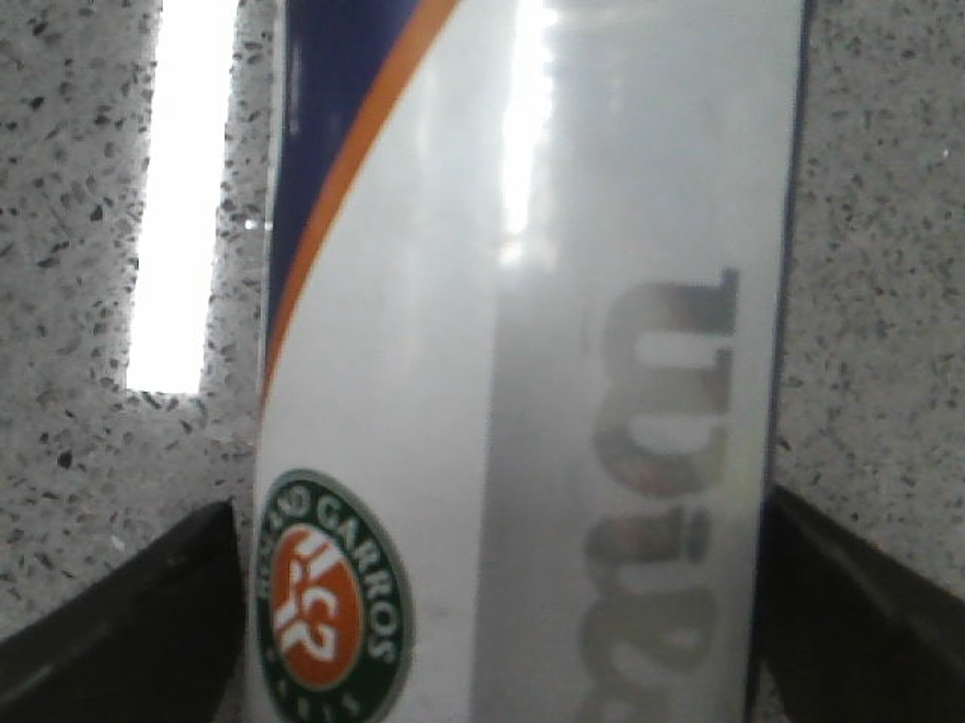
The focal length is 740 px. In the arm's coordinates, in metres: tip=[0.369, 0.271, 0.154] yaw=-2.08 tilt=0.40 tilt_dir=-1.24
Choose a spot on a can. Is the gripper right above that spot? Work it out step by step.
Can: pixel (523, 279)
Going straight down, the gripper lands at: (496, 547)
Offset right in the image ≈ -0.008 m (measured parallel to the ground, though from here the point appears right of the landing spot)
Offset up in the image ≈ 0.041 m
Image right, in the arm's axes = (cos(yaw), sin(yaw)) = (cos(-2.08), sin(-2.08)) = (-0.487, -0.873)
Image up, in the arm's axes = (-sin(yaw), cos(yaw)) = (0.873, -0.487)
Move = offset right × image right + offset up × image up = -0.008 × (-0.487, -0.873) + 0.041 × (0.873, -0.487) = (0.040, -0.013) m
Goal = tip + move = (0.369, 0.271) + (0.040, -0.013) = (0.409, 0.258) m
Length of the move = √(0.040² + (-0.013)²) = 0.042 m
Lined up (within 0.02 m)? 0.042 ≥ 0.02, so no
